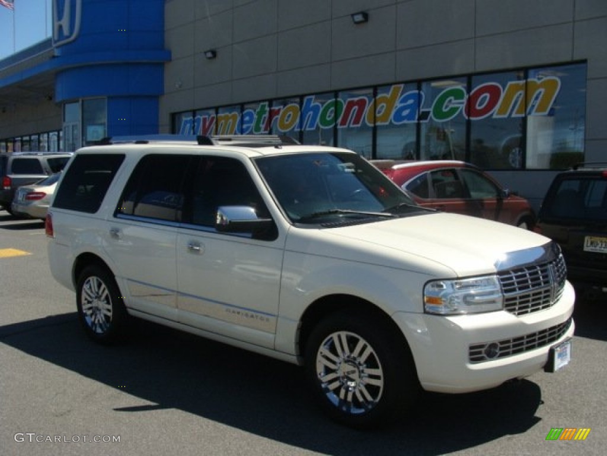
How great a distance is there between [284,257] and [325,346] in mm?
673

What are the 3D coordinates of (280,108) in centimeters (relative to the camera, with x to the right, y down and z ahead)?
(-73, -381, 2094)

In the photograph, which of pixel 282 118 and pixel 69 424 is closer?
pixel 69 424

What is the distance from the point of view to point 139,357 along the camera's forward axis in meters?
5.94

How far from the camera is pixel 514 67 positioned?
14695mm

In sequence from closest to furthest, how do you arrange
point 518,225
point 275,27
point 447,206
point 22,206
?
point 447,206 → point 518,225 → point 22,206 → point 275,27

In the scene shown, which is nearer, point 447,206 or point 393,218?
point 393,218

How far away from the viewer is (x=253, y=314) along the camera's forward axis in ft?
15.6

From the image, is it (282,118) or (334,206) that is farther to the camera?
(282,118)

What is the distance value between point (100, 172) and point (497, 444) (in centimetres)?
441

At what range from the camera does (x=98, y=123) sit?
2878cm

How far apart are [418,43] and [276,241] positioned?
13.1 meters

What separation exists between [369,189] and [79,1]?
2637cm

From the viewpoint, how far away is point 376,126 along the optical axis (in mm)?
18062

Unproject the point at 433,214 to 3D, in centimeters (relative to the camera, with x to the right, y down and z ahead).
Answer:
(105, -11, 530)

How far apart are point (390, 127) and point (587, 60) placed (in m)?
5.55

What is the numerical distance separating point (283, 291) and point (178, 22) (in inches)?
909

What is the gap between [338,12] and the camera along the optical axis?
18484 millimetres

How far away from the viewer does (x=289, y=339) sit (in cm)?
457

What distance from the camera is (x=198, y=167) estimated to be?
5.45 metres

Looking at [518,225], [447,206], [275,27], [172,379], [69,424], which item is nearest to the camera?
[69,424]

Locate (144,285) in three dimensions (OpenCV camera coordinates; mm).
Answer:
(-1385, 503, 5676)

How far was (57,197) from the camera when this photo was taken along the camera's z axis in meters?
6.84
